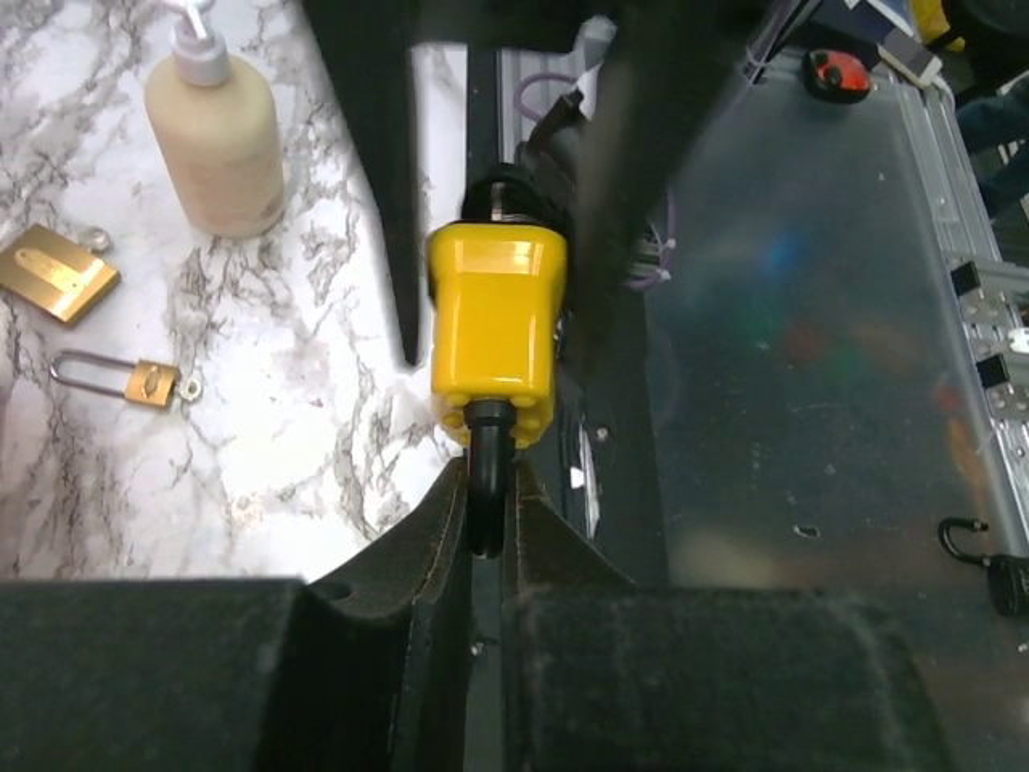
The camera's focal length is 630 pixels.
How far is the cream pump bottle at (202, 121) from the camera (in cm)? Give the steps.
Real size ≈ 7.8 cm
Endpoints: (156, 139), (272, 96)
Apparent size = √((272 − 156)² + (139 − 96)²) = 124 px
Distance = focal length × real size / apparent size = 630 × 7.8 / 124 = 39.6 cm
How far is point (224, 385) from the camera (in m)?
0.449
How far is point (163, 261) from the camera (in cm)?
46.8
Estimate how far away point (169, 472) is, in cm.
42.0
